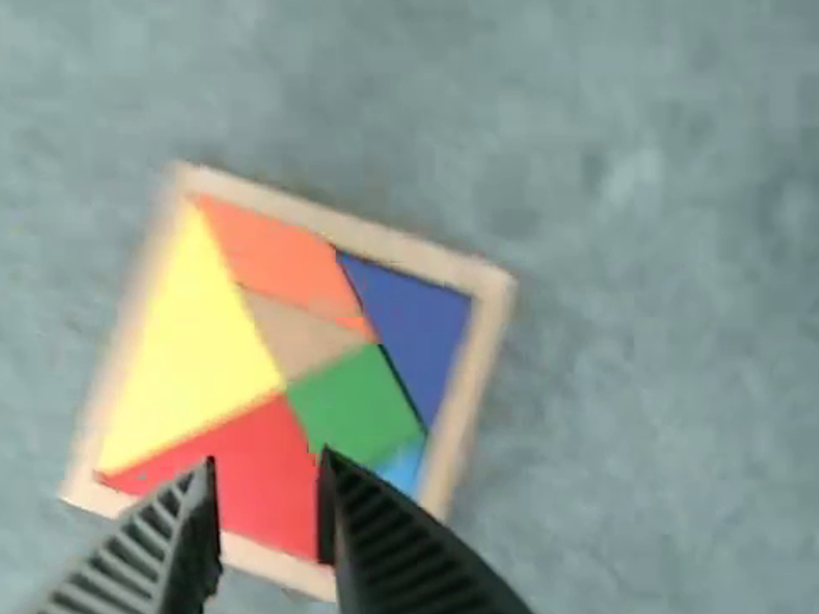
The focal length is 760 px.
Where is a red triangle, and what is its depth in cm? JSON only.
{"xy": [261, 455], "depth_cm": 25.1}
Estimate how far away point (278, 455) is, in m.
0.251
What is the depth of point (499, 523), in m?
0.259
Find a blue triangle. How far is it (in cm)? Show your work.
Location: (416, 316)
Opposite edges: (382, 342), (467, 297)
Apparent size = √((467 − 382)² + (342 − 297)²) = 96 px
Real size ≈ 3.2 cm
Depth = focal length × real size / apparent size = 760 × 3.2 / 96 = 25.3 cm
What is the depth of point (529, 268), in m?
0.261
